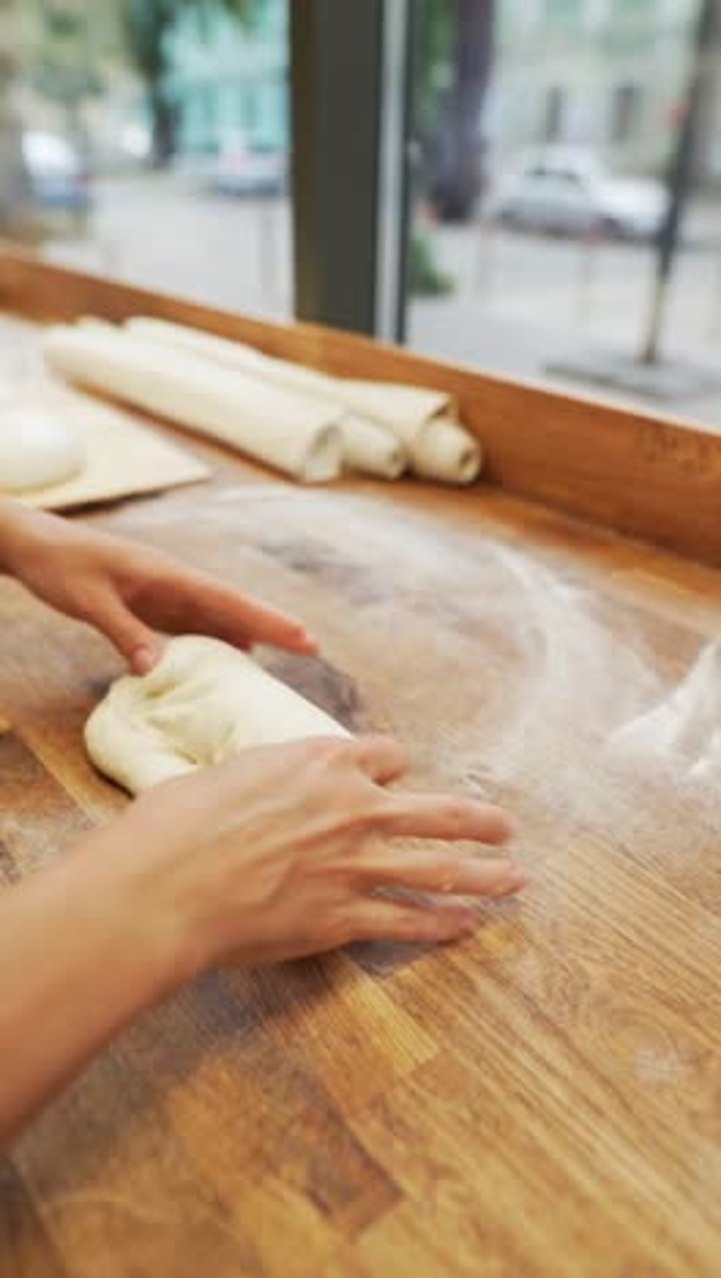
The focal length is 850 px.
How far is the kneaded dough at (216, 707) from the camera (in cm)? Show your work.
Endpoints: (99, 771), (321, 708)
Real size ≈ 22.1 cm
Apparent size = √((321 - 99)² + (771 - 708)²) = 231 px
Depth = focal length × real size / apparent size = 850 × 22.1 / 231 = 81.3 cm
